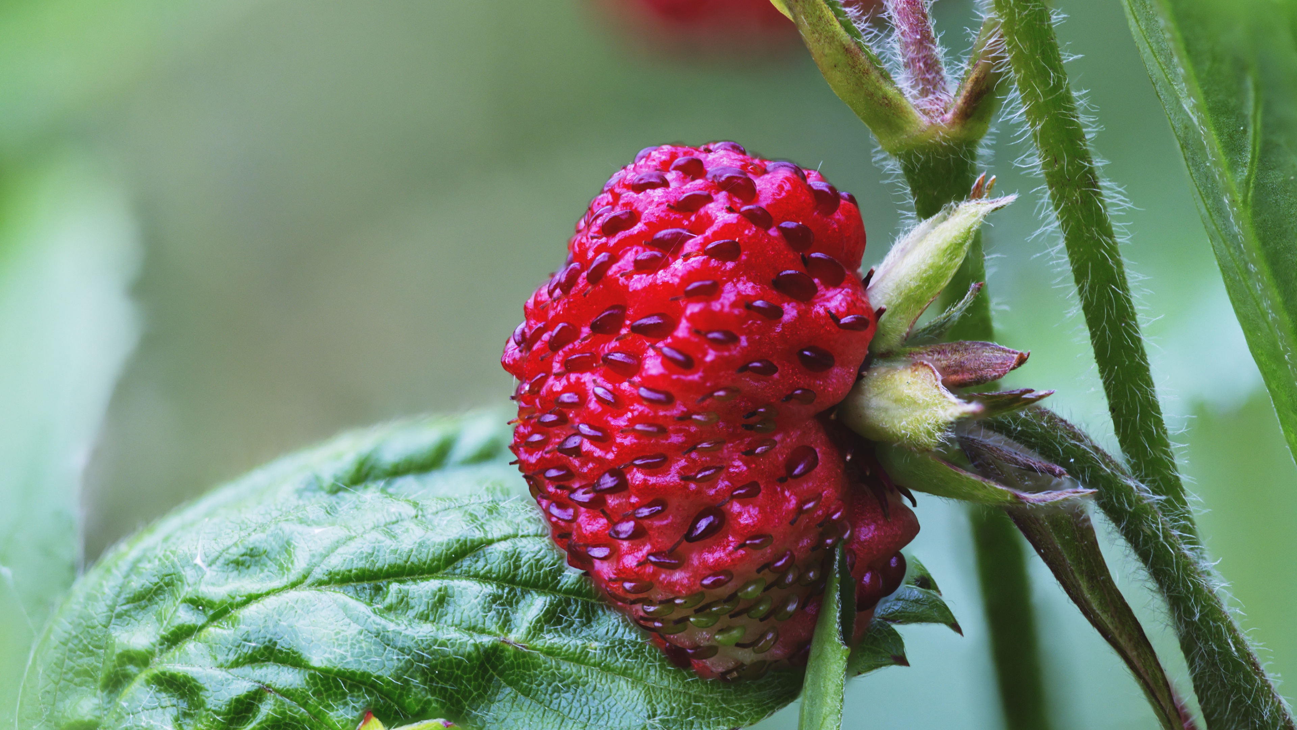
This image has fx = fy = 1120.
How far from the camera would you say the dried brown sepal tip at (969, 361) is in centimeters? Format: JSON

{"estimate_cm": 3.3}

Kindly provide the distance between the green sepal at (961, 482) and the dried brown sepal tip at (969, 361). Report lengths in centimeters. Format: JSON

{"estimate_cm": 0.4}

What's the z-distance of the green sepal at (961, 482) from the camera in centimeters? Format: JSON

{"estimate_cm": 3.3}

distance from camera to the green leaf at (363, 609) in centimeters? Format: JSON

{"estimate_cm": 3.9}

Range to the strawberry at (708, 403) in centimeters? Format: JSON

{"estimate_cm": 3.2}

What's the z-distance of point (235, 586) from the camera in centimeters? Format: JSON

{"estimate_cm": 4.1}

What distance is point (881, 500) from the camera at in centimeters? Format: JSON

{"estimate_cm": 3.5}

